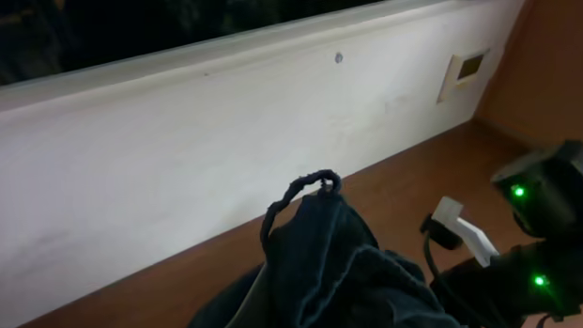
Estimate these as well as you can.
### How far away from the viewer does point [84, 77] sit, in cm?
Maybe 39.3cm.

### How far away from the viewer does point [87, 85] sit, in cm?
Maybe 38.6cm.

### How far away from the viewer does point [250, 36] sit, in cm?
Maybe 47.3cm.

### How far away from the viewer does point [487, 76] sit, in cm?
Maybe 85.3cm.

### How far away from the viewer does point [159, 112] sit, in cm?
Maybe 44.2cm.

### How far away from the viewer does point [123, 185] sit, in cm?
Maybe 48.4cm.

